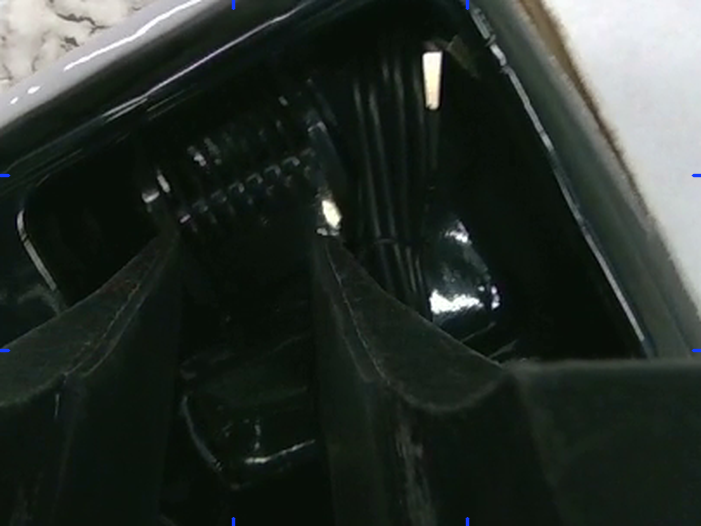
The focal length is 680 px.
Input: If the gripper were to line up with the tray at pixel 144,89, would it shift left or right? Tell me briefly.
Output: Left.
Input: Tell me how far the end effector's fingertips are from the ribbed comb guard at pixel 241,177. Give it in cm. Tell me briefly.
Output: Looks like 1.6 cm.
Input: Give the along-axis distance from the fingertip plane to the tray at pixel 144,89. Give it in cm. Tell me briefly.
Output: Still 2.7 cm.
